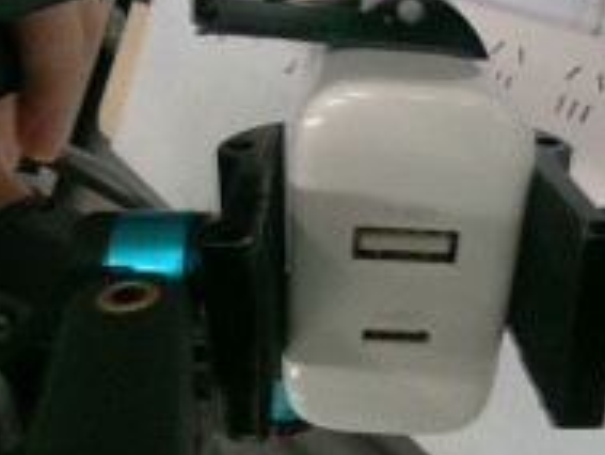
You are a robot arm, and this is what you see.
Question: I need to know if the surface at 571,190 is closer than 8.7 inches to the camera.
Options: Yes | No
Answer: Yes

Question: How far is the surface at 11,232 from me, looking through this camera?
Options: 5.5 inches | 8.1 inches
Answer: 5.5 inches

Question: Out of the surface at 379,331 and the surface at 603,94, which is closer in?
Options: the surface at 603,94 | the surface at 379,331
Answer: the surface at 379,331

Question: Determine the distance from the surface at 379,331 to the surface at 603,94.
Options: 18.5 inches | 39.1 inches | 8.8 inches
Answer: 8.8 inches

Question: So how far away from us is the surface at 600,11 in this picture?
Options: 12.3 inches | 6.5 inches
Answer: 12.3 inches

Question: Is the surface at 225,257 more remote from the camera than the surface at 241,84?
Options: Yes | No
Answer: No

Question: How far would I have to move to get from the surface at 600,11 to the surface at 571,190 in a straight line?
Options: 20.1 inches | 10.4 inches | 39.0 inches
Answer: 10.4 inches

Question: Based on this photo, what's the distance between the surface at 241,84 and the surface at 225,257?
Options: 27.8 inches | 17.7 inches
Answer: 17.7 inches

